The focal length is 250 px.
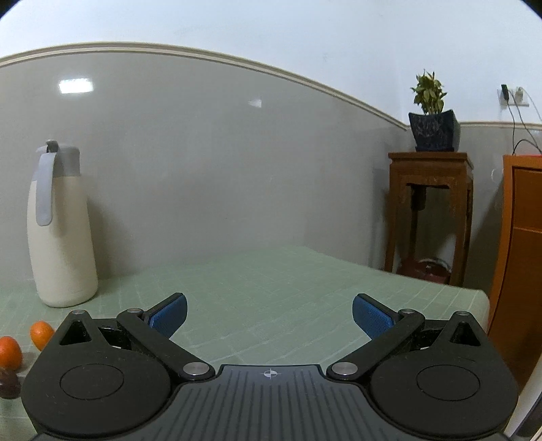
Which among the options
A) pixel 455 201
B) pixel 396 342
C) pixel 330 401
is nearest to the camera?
pixel 330 401

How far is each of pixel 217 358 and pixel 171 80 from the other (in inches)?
22.74

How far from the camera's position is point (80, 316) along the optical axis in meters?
0.07

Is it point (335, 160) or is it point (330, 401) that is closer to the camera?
point (330, 401)

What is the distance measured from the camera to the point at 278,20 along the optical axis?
0.63 metres

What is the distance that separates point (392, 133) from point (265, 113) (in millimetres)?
717

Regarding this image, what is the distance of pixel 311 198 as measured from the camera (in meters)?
0.77

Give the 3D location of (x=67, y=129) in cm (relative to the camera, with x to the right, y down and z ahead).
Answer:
(-42.3, -21.8, 37.1)

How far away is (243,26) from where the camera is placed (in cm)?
56.7

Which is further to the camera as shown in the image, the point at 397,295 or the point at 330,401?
the point at 397,295

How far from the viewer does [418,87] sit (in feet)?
2.47

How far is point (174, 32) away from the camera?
0.47m

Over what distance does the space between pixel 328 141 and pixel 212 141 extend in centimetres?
40.7

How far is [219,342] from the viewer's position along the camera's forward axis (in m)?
0.27

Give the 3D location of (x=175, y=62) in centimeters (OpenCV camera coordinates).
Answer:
(-22.6, -41.2, 48.2)

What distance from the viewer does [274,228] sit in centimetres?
69.8

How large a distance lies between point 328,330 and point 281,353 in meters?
0.07

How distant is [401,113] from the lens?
1.08 meters

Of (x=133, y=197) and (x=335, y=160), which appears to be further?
(x=335, y=160)

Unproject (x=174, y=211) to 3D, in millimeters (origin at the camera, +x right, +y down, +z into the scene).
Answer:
(-209, -48, 538)

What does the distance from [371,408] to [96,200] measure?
0.56 meters

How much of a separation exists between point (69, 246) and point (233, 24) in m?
0.71

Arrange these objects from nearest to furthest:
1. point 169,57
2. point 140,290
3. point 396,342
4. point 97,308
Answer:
point 396,342
point 97,308
point 140,290
point 169,57
